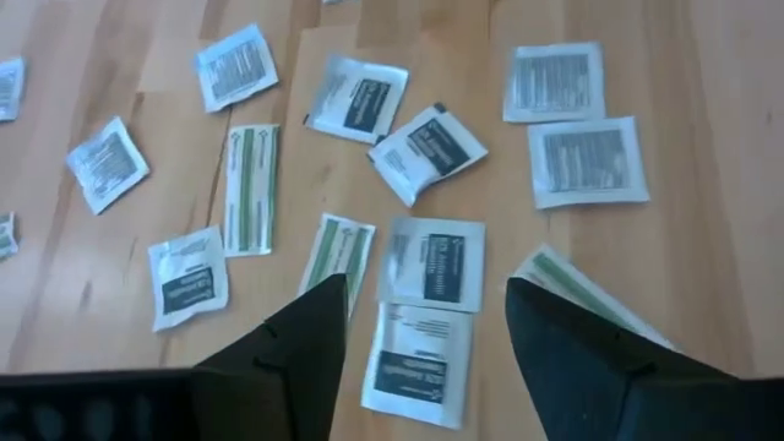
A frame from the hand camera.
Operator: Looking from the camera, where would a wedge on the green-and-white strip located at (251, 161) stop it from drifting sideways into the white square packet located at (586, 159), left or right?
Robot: right
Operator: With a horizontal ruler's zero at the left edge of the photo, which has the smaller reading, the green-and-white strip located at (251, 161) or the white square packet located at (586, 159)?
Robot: the green-and-white strip
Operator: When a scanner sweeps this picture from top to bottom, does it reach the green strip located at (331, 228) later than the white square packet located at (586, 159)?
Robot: yes
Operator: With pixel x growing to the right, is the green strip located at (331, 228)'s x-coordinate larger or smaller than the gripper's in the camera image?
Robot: smaller
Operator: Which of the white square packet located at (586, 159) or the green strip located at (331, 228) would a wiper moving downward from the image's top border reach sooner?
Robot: the white square packet
